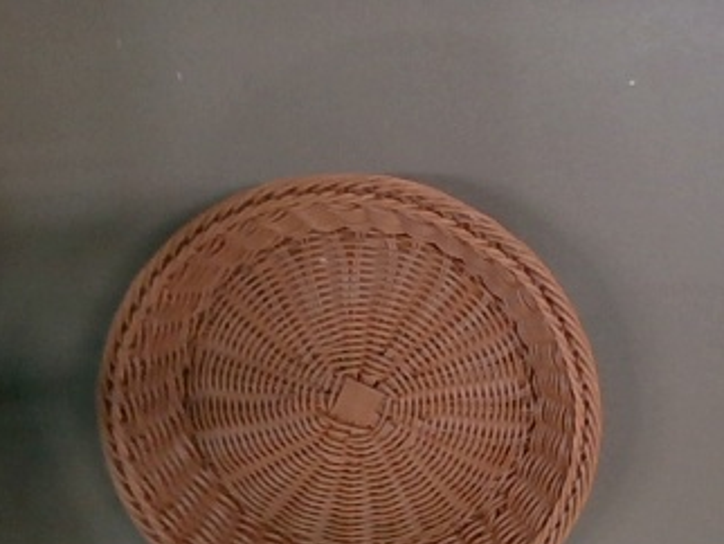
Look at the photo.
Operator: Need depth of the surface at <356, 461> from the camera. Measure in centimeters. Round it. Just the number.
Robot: 56
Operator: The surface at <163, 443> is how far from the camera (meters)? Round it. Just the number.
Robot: 0.56
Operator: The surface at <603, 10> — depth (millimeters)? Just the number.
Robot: 495
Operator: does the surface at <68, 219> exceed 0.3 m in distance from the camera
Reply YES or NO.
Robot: YES
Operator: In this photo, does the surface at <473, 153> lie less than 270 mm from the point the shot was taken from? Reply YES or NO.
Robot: NO
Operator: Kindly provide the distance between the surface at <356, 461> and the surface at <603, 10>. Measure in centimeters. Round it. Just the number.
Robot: 32
